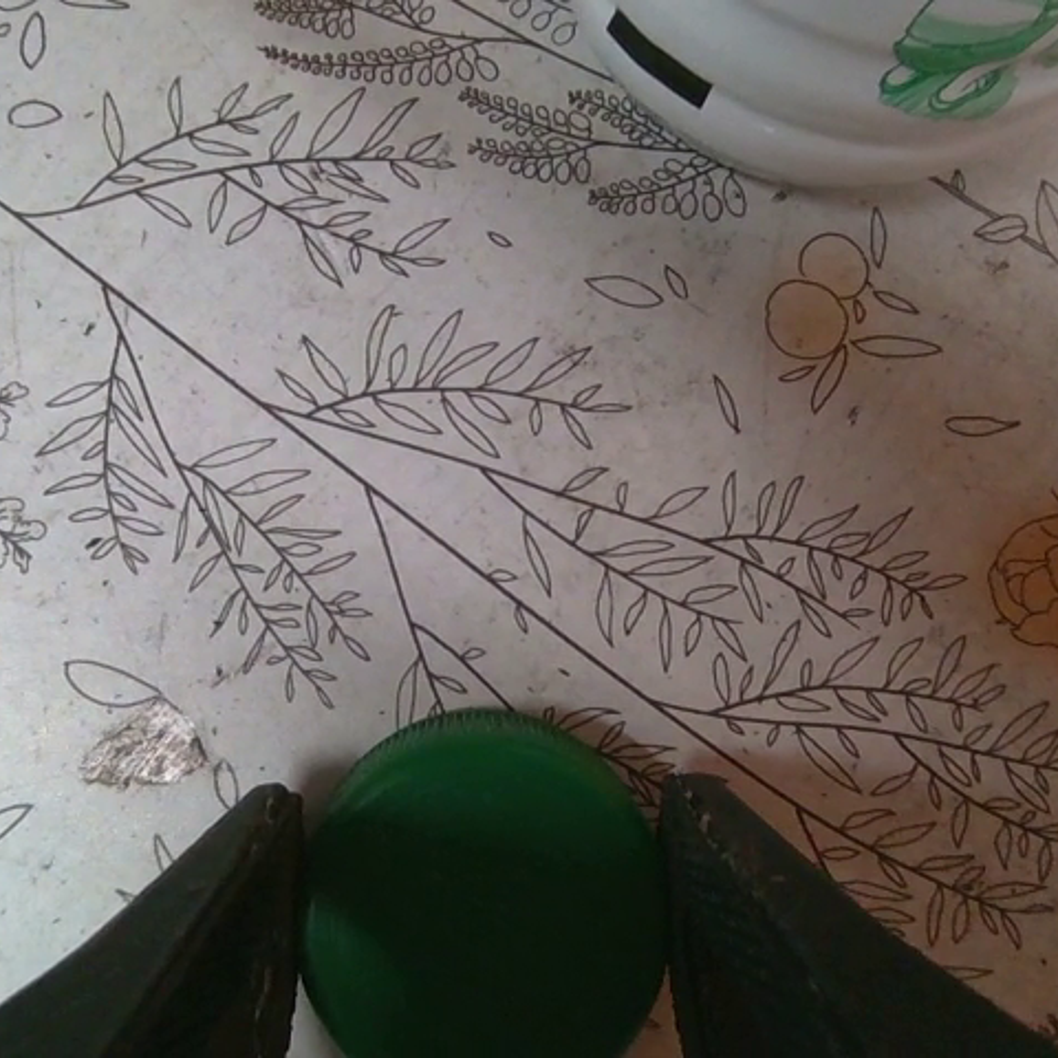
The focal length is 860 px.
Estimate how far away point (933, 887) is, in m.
0.10
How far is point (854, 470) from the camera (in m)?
0.10
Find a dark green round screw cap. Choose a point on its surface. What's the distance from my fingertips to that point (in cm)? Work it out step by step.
Where the fingertips would meet: at (481, 824), depth: about 9.6 cm
Dark green round screw cap: at (488, 909), depth: about 8.7 cm
Forward = object depth - fingertip depth = 8.7 - 9.6 = -0.9 cm
Right of the fingertips: about 0.0 cm
Down from the fingertips: about 0.6 cm
Distance = sqrt(forward^2 + right^2 + down^2) = sqrt((-0.9)^2 + 0.0^2 + 0.6^2) = 1.1 cm
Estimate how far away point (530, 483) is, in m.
0.10
